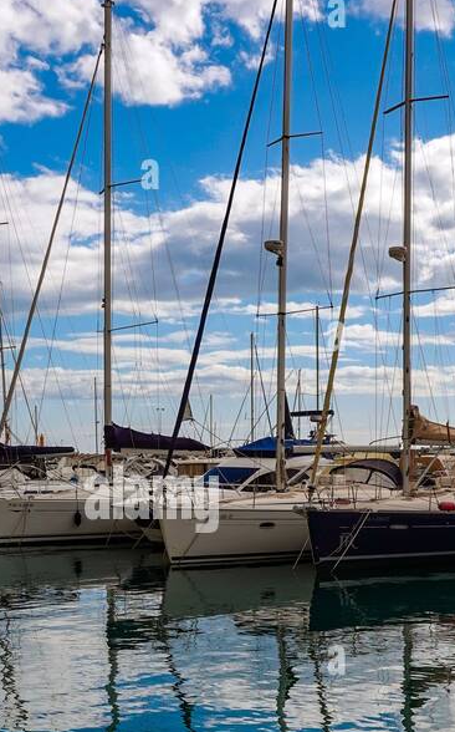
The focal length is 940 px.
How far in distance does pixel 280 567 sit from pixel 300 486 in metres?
3.35

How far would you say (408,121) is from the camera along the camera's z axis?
32.9 meters

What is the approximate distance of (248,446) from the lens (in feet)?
158

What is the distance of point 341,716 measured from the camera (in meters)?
14.0

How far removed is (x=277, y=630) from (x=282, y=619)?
1591mm

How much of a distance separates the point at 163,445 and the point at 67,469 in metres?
8.79

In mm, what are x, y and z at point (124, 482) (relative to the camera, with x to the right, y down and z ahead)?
(-4187, 4758, 38179)

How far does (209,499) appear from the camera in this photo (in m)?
32.6

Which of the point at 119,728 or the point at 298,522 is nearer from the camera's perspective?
the point at 119,728

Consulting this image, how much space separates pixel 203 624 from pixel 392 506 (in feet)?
33.7

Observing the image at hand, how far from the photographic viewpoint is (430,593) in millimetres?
28152

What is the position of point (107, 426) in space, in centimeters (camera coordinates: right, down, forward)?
(-504, 256, 3956)

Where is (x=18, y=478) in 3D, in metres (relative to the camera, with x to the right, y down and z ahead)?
(-9.92, 5.29, 43.84)

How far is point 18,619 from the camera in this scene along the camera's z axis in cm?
2293

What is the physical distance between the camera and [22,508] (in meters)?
38.9

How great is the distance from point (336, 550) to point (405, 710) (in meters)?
15.3

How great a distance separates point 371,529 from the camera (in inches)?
1185

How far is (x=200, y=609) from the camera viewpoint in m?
24.6

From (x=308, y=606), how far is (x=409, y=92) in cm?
1730
